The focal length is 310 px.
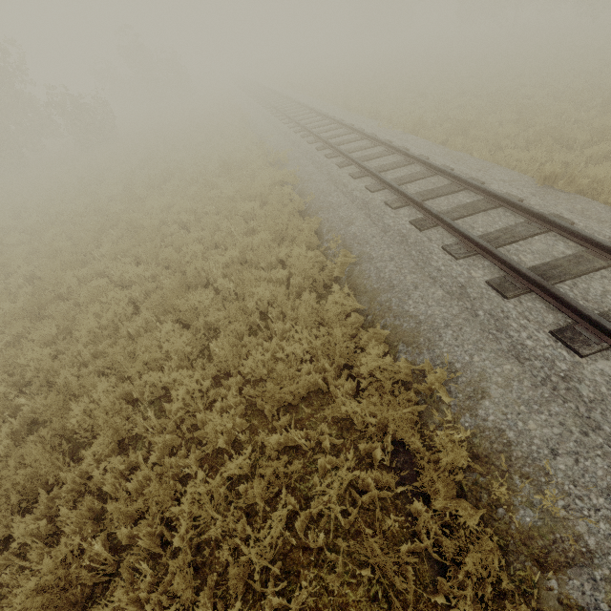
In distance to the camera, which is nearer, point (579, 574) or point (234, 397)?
point (579, 574)

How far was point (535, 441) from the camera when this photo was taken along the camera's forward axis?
11.0 feet

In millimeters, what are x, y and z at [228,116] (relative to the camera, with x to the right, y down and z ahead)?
(-5880, -14427, 23375)

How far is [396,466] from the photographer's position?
389 centimetres

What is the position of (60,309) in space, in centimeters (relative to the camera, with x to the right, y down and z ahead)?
(-592, 10, 739)

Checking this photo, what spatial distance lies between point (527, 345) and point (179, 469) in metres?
5.05

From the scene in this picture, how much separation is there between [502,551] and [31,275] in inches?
475

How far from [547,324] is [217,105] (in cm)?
3315

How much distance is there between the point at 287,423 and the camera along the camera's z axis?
4523mm

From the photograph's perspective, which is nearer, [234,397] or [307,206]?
[234,397]

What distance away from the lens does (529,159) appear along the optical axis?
8.65m

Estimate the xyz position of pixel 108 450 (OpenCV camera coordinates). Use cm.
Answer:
(-285, 209, 441)

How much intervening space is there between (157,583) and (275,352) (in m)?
3.17

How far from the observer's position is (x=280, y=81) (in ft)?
110

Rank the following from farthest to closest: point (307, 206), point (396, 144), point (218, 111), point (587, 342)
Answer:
1. point (218, 111)
2. point (396, 144)
3. point (307, 206)
4. point (587, 342)

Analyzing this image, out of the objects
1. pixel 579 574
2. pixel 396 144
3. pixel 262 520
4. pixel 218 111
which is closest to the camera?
pixel 579 574

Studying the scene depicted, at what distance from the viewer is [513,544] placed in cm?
300

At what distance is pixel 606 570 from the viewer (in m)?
2.59

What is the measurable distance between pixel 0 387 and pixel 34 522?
2688 mm

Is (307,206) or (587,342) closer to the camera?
(587,342)

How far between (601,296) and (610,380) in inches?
62.0

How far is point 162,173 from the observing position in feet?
44.8

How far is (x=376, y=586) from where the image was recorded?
121 inches
